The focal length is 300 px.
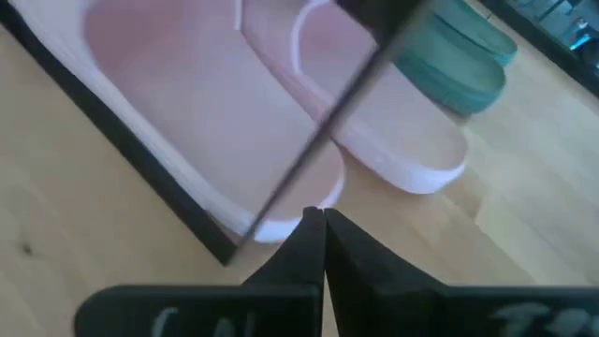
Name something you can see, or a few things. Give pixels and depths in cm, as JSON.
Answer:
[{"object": "dark green slide", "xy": [449, 61], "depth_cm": 27.8}]

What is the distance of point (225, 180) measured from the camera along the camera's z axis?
0.584 feet

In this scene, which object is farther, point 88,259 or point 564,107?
point 564,107

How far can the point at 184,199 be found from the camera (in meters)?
0.17

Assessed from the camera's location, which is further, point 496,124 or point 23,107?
point 496,124

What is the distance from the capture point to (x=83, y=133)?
0.17 meters

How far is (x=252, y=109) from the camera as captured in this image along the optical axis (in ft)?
0.69

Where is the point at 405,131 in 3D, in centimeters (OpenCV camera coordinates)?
(7.7, -2.7, 22.2)

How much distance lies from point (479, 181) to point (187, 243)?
0.24 metres

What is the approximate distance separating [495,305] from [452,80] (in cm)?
27.1

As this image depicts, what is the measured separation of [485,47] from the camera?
1.054ft

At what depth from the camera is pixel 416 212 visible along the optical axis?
219mm

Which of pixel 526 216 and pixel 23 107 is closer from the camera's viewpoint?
pixel 23 107

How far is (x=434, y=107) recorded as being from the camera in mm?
248

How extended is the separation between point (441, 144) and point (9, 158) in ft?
0.87

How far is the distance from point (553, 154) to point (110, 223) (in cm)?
40.6

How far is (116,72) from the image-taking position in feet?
0.63

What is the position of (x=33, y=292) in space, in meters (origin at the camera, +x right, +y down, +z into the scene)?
(-0.115, 0.053, 0.129)
